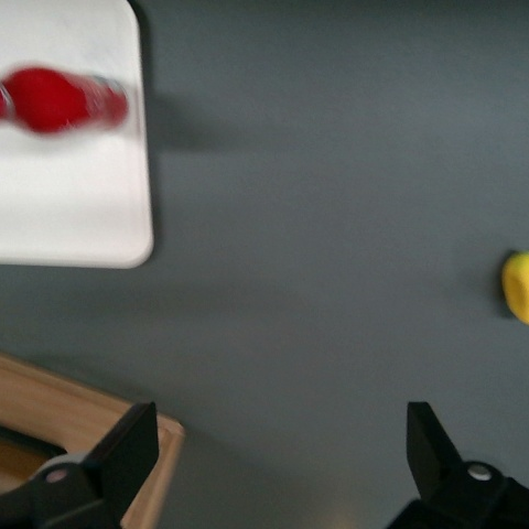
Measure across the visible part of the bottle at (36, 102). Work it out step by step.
Actual size ≈ 4.2 cm
Endpoints: (36, 67), (36, 132)
Size in the image = 132 - 67 = 65 px
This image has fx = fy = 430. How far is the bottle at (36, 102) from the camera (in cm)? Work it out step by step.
Distance = focal length × actual size / size in the image = 430 × 4.2 / 65 = 27.8 cm
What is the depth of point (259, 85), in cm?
40.8
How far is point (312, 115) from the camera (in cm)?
42.0
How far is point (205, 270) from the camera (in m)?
0.471
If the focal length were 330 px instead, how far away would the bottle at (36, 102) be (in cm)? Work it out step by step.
Distance = focal length × actual size / size in the image = 330 × 4.2 / 65 = 21.3 cm
